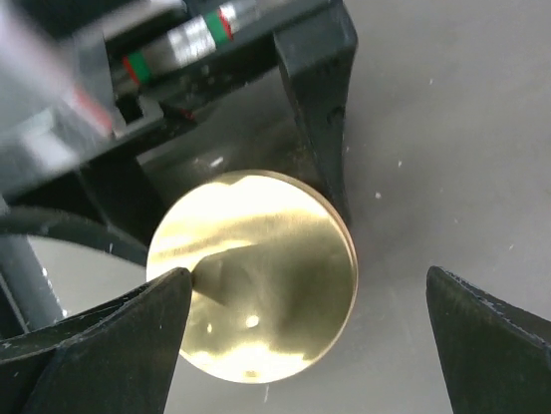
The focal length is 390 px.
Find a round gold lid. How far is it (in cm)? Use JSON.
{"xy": [266, 247], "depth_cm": 14.8}
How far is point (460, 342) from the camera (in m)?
0.114
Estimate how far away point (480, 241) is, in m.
0.217
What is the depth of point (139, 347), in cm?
10.5
